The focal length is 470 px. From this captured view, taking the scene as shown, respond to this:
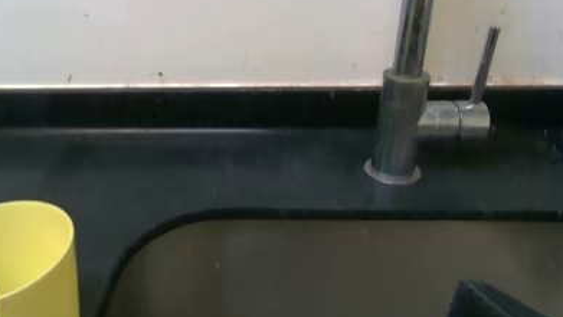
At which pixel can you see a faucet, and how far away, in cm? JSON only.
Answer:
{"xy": [416, 54], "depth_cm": 40.5}

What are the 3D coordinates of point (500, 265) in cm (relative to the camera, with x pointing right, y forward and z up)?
(16.9, 40.0, -8.3)

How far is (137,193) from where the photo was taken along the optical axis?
1.322 ft

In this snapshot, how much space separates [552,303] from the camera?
1.304 feet

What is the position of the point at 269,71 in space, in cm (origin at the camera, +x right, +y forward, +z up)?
(-1.4, 51.9, 9.7)

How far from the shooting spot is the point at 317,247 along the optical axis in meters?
0.388

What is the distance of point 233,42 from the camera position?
0.501 meters

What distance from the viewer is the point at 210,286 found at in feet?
1.222

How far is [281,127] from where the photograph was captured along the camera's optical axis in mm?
522

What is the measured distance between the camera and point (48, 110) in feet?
1.623

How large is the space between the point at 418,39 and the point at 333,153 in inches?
5.29

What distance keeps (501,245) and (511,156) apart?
12.1cm

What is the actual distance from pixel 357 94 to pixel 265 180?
15.8 centimetres

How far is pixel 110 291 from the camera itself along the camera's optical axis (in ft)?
0.992

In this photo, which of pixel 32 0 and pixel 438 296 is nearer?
pixel 438 296

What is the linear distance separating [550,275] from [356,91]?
237 millimetres

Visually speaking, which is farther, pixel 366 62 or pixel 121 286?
pixel 366 62

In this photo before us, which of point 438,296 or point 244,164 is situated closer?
point 438,296
